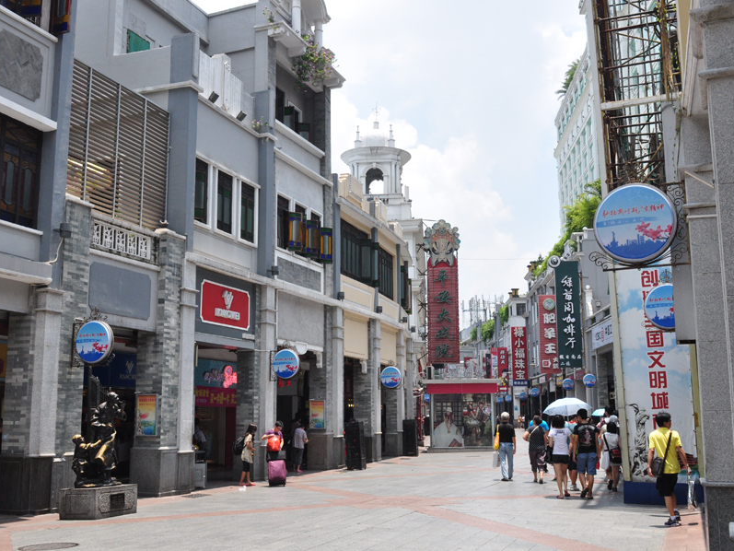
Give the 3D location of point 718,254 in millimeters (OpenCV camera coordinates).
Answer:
(4106, -242, 8833)

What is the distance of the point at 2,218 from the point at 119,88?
15.9 feet

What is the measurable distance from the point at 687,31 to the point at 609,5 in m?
7.15

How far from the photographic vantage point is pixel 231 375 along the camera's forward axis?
2233 cm

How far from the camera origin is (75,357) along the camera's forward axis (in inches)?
570

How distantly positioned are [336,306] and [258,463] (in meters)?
7.19

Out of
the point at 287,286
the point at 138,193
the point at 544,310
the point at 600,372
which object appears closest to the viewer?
the point at 138,193

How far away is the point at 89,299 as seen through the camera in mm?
15321

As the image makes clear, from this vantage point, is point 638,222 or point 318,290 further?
point 318,290

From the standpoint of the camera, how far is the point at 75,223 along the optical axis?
1491 centimetres

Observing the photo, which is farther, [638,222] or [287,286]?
[287,286]

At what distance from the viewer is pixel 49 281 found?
45.8 ft

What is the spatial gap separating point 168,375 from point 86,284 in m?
3.42

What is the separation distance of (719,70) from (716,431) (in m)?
4.10

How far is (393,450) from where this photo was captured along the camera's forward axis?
32790mm

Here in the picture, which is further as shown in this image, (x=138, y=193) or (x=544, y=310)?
(x=544, y=310)

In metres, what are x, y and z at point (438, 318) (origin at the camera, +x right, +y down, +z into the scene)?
(3.64, 2.17, 38.24)

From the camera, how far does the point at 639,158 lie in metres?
15.7

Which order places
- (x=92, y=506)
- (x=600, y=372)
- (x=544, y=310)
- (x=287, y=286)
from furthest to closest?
1. (x=544, y=310)
2. (x=600, y=372)
3. (x=287, y=286)
4. (x=92, y=506)

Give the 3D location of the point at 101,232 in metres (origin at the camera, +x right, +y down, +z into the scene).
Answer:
(-5.61, -0.91, 15.91)

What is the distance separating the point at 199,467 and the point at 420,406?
36.7 m

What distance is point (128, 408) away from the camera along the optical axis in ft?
70.7

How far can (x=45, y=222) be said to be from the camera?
14.3 m
